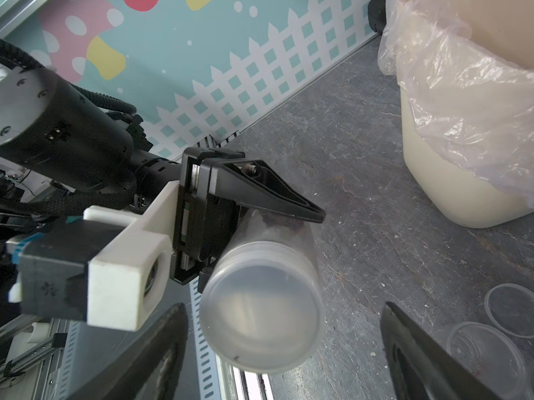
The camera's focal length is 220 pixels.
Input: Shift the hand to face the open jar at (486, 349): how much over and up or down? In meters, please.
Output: Right by 0.245 m, down by 0.194 m.
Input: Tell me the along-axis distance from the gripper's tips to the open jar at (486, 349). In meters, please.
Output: 0.105 m.
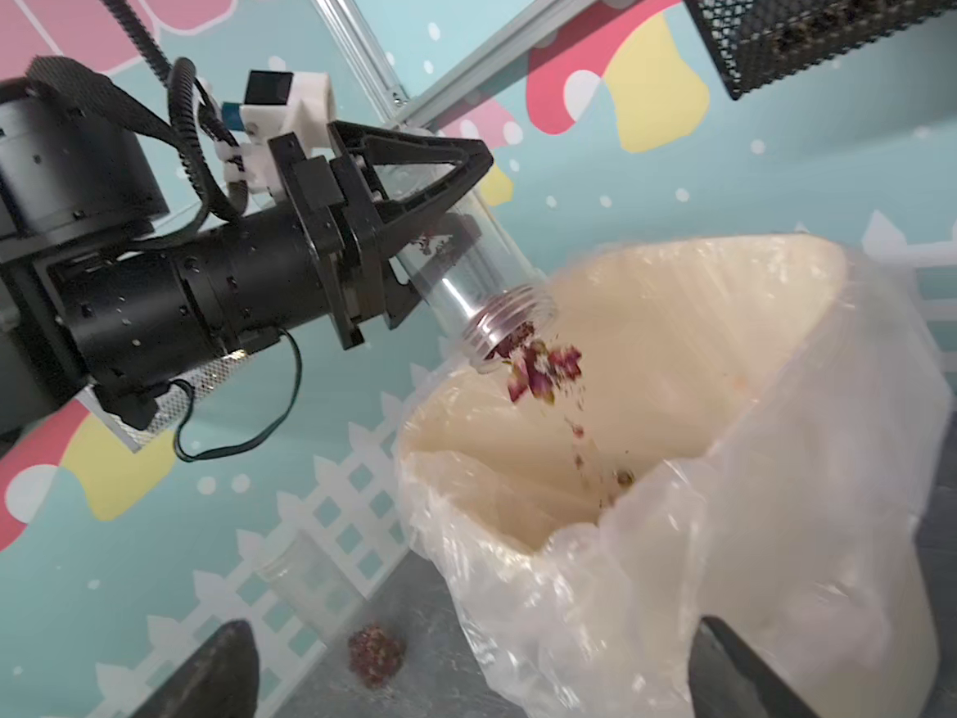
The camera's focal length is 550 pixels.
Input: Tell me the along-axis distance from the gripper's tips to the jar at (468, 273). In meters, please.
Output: 0.215 m.
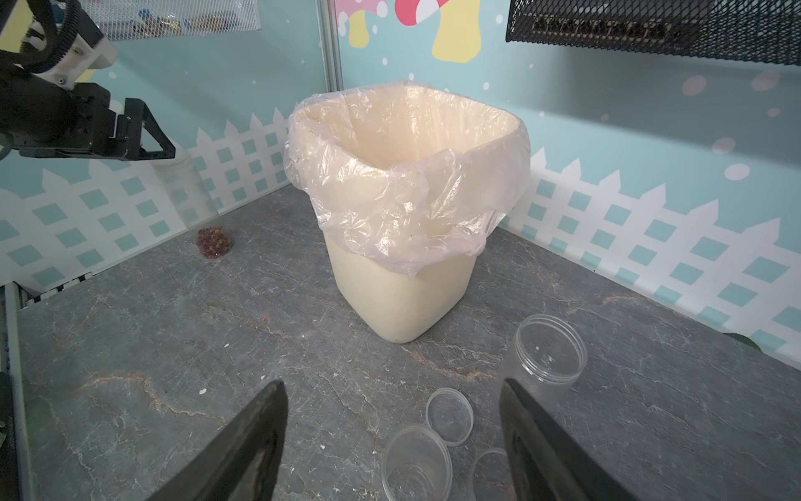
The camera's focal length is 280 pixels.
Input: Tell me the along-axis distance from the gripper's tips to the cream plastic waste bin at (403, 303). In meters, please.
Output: 0.204 m.
